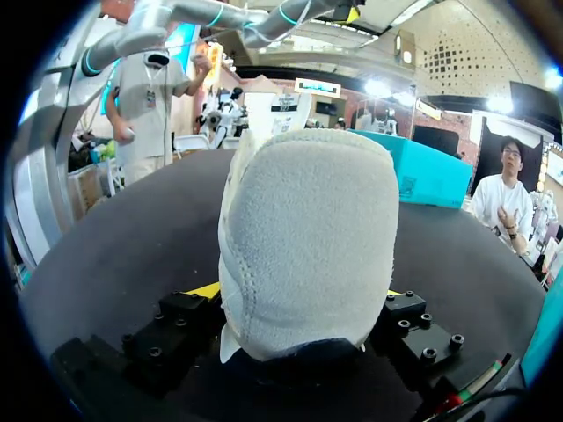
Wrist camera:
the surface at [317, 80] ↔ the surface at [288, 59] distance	1.37 metres
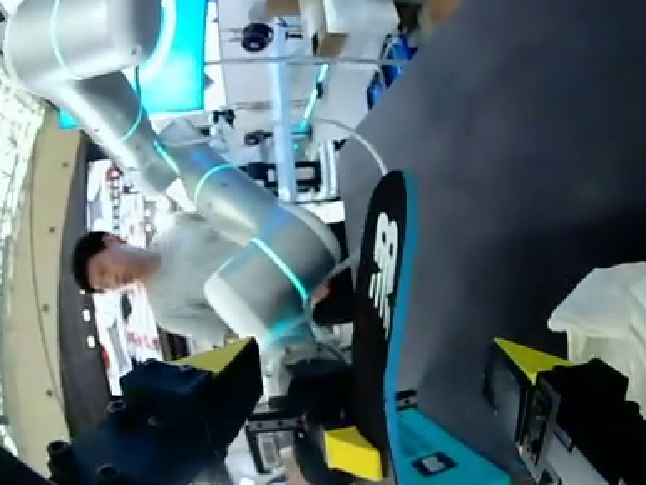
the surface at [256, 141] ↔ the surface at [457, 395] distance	4.45 metres
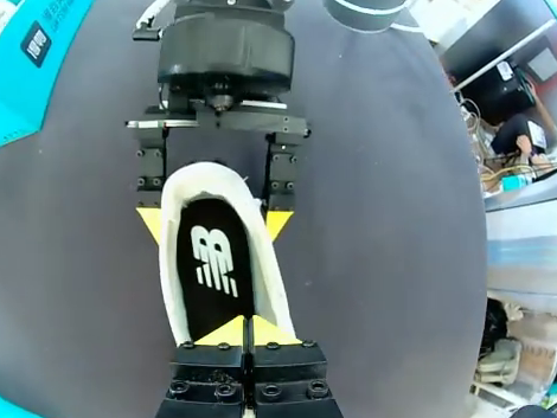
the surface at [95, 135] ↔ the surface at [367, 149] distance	0.31 metres
